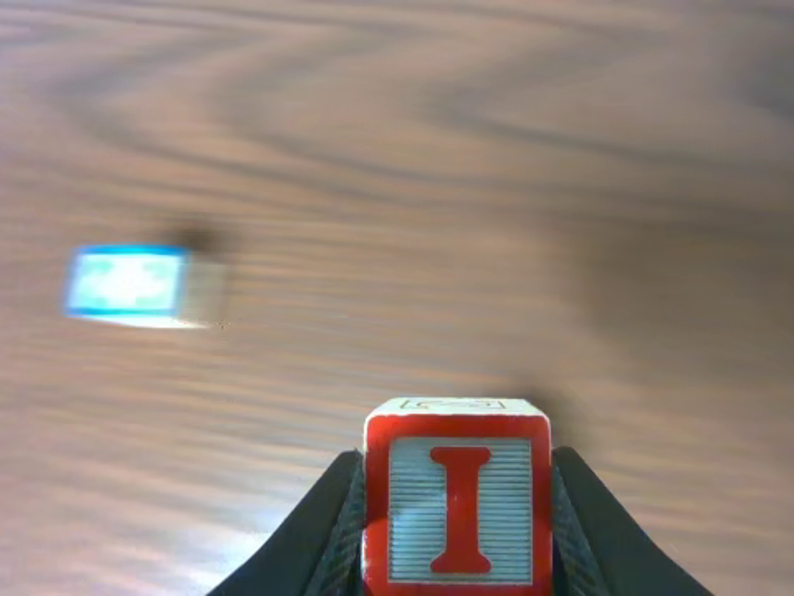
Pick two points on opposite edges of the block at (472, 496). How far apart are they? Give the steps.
Actual size ≈ 2.7 cm
Edges: (366, 496), (550, 496)
Apparent size = 550 - 366 = 184 px
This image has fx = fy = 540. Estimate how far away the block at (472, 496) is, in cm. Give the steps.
Depth = focal length × actual size / apparent size = 540 × 2.7 / 184 = 7.9 cm
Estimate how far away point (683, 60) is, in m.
0.235
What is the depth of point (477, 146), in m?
0.240
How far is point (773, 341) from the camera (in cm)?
20.6
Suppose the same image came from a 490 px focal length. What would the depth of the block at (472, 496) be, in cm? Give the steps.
Depth = focal length × actual size / apparent size = 490 × 2.7 / 184 = 7.2 cm
